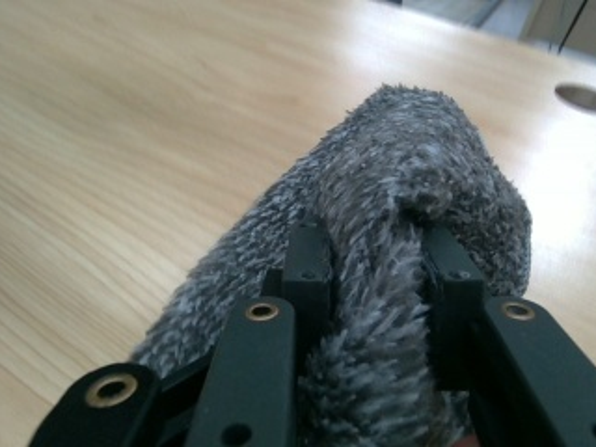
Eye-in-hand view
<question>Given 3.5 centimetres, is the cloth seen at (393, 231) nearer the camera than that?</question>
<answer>No</answer>
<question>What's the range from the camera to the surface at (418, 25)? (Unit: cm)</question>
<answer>40.1 centimetres from the camera.</answer>
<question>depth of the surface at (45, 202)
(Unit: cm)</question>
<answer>The depth is 20.4 centimetres.</answer>
